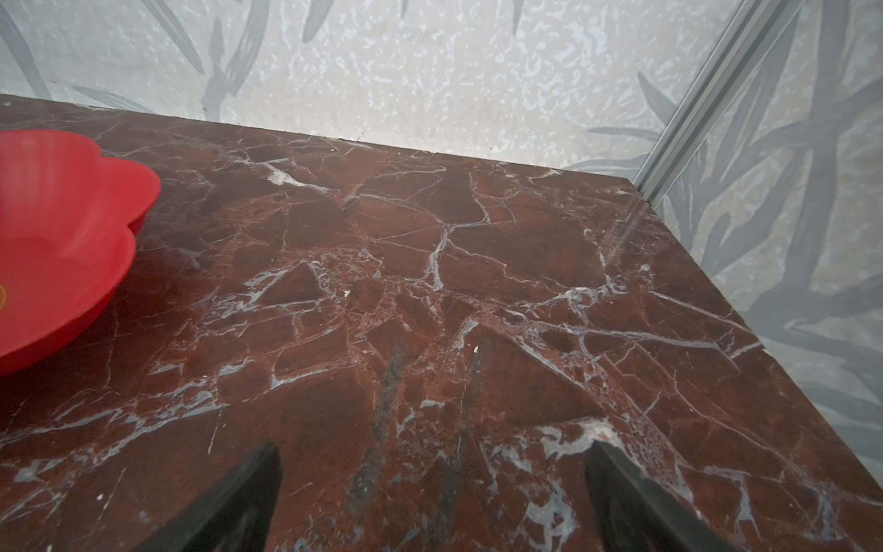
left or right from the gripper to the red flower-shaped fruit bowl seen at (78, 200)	Left.
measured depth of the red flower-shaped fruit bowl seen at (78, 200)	0.223 m.
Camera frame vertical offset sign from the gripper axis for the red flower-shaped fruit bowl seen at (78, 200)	Up.
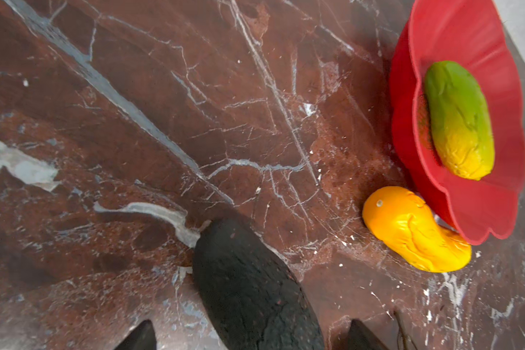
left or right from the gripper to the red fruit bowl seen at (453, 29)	Right.
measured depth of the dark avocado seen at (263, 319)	0.112 m.
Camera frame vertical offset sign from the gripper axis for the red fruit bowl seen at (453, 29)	Up.
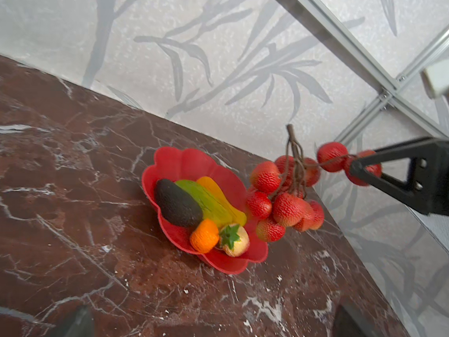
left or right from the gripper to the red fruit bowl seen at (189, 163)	Left.
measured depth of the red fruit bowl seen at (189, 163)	0.534 m.
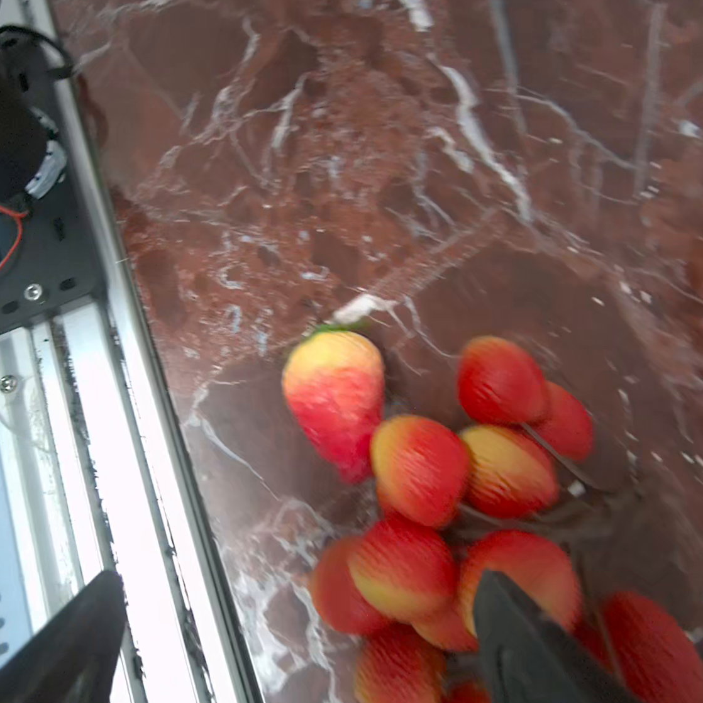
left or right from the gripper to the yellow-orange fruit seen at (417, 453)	Right.
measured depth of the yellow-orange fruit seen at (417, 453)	0.160 m.
